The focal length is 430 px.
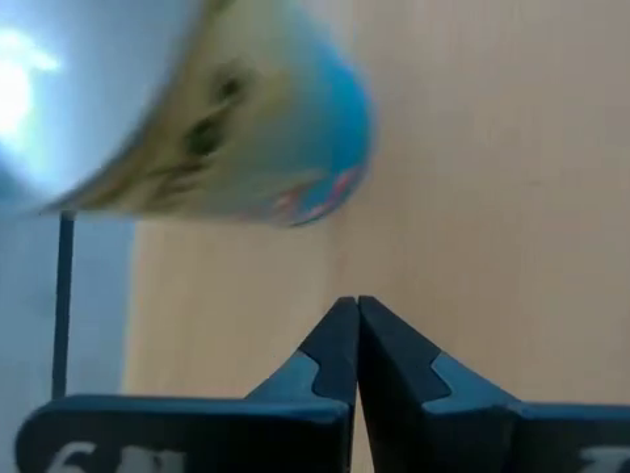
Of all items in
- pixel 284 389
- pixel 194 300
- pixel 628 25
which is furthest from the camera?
pixel 194 300

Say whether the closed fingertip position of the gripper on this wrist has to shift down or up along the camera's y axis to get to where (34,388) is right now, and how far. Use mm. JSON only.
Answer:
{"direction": "down", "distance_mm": 579}

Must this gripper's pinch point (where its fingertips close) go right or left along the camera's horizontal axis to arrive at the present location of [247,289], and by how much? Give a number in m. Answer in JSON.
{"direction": "left", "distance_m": 0.036}

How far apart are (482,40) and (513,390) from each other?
4.28 inches

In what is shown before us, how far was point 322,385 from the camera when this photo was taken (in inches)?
2.42

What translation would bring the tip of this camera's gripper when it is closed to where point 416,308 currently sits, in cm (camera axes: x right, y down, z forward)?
(2.3, 0.3, 3.0)

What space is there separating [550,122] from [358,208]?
2.50 inches

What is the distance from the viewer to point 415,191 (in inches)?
5.50

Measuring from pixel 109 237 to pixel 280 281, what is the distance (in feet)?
5.047

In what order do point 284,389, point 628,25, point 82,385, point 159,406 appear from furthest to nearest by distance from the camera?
point 82,385, point 628,25, point 284,389, point 159,406

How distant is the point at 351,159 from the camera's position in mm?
135

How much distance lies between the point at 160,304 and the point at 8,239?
6.341ft

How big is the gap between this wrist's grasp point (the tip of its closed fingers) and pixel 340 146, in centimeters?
4.9

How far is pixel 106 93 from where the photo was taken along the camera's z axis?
0.065m

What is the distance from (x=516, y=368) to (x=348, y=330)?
7.4cm

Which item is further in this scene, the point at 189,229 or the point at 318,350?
the point at 189,229

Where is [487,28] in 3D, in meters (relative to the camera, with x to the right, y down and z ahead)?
(0.054, -0.065, 0.132)

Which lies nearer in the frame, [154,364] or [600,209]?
[600,209]

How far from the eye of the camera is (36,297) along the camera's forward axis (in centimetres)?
164.9

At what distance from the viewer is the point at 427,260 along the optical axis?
0.138 metres

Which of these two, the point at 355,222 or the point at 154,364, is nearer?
the point at 355,222

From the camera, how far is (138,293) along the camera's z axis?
0.596 feet

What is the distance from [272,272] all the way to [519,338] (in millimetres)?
86

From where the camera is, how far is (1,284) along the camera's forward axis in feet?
5.645

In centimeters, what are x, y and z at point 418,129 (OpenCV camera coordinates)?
(3.4, -3.5, 13.9)

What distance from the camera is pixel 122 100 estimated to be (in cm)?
6.4

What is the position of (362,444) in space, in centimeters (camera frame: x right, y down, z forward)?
(1.6, 7.2, 14.5)
